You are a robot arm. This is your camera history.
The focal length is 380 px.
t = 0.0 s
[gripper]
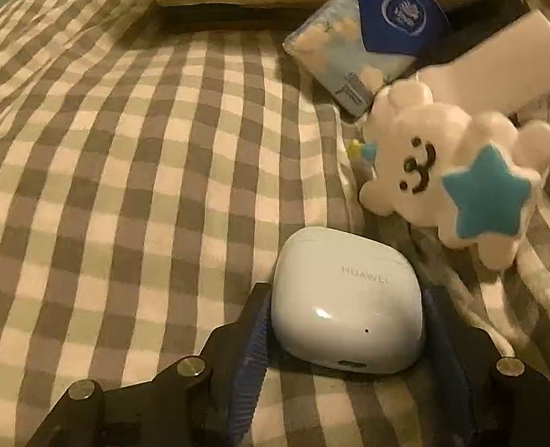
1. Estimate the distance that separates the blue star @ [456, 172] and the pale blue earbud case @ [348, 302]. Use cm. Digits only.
5.0
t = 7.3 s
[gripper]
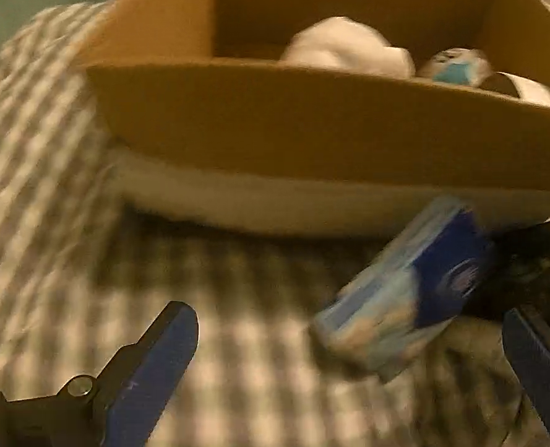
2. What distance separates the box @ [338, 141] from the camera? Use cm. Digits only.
12.0
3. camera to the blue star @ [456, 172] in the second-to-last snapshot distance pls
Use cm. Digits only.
10.3
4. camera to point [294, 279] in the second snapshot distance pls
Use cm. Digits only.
17.2
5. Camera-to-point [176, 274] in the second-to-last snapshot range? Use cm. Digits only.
11.4
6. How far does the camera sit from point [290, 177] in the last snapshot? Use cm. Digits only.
13.6
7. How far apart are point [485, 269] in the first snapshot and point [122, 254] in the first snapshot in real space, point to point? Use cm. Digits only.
11.5
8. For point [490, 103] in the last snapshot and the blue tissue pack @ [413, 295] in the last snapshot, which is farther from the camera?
blue tissue pack @ [413, 295] in the last snapshot
